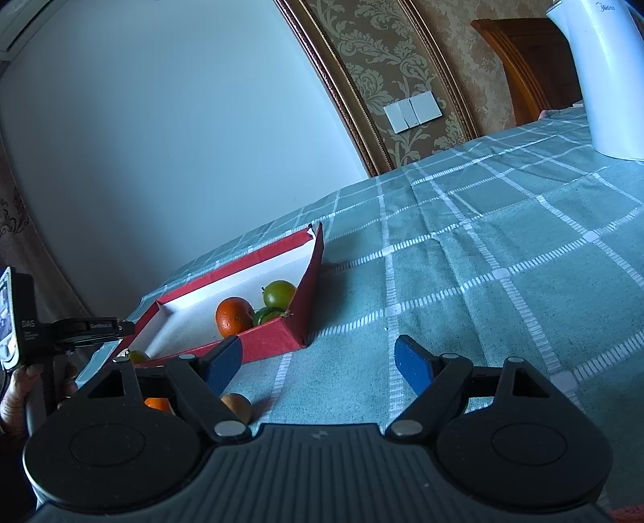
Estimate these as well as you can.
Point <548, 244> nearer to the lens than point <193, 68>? Yes.
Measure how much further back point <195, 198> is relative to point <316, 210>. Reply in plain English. The depth of point <195, 198> minus the depth of point <316, 210> comes out to 28.7 centimetres.
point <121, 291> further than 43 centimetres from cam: Yes.
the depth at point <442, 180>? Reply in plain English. Along the camera's viewing axis, point <442, 180> is 43.0 centimetres out.
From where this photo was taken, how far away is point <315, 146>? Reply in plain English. The camera is separated from point <315, 146> by 88.7 centimetres.
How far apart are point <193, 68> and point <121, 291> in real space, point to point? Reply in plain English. The straight-line distance between point <193, 68> and point <121, 291> is 85.9 centimetres.
